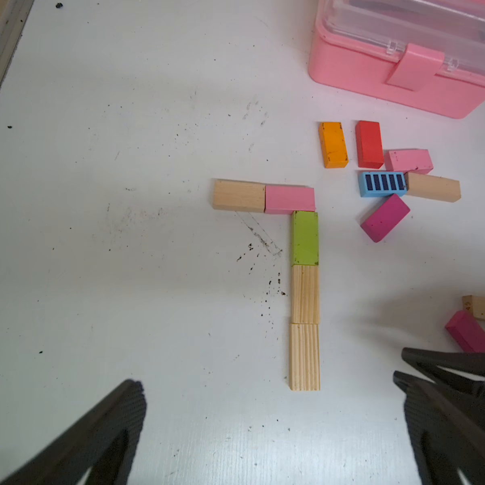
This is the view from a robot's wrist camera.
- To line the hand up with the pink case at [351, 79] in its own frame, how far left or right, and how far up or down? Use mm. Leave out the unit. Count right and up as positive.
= 103, 106
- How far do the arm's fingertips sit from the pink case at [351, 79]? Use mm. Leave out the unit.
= 391
